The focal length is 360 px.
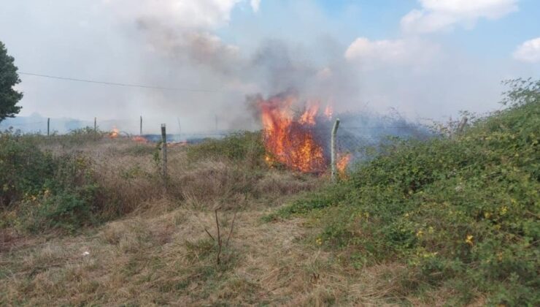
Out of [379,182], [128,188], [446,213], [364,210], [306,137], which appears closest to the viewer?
[446,213]

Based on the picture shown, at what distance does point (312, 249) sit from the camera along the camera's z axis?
3.88 meters

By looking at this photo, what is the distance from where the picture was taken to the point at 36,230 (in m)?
4.94

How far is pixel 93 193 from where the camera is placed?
18.8ft

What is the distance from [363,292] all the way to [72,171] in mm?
5076

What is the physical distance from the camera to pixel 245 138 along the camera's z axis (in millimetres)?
9938

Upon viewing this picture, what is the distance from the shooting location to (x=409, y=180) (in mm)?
4578

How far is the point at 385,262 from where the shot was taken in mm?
3373

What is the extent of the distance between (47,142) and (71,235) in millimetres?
11326

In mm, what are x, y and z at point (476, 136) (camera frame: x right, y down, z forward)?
(2668, -222, 4602)

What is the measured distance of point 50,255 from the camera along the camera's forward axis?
4.12 metres

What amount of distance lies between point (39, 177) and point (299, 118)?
21.0ft

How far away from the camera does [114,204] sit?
582 cm

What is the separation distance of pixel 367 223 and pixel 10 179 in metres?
5.56

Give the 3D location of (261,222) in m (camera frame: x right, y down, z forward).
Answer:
(-0.12, 0.99, 5.12)

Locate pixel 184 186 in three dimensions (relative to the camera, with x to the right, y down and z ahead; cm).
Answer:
(-156, 59, 648)

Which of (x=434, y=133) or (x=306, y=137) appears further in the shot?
(x=306, y=137)

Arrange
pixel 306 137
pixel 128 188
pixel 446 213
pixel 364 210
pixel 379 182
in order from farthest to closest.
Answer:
pixel 306 137 → pixel 128 188 → pixel 379 182 → pixel 364 210 → pixel 446 213

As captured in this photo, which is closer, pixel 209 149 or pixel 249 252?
pixel 249 252

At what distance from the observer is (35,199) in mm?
5418

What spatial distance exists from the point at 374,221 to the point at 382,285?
3.11 ft

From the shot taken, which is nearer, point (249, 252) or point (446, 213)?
point (446, 213)

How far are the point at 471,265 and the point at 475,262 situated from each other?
0.16 ft
